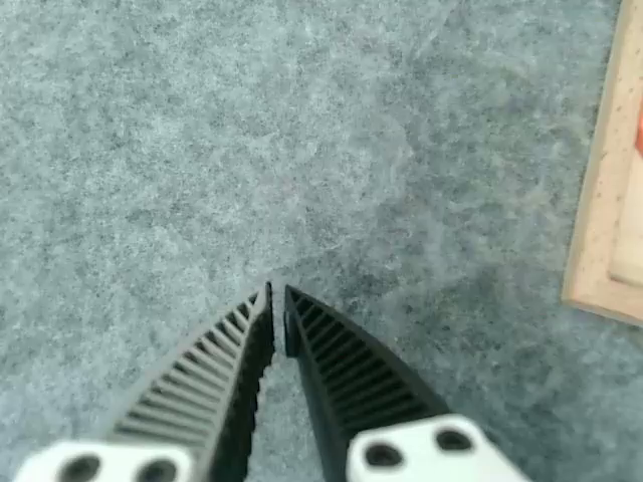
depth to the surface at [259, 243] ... 13.8 cm
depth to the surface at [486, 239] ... 13.7 cm
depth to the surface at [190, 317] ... 13.4 cm
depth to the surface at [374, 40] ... 15.0 cm
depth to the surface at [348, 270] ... 13.6 cm
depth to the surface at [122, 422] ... 8.0 cm
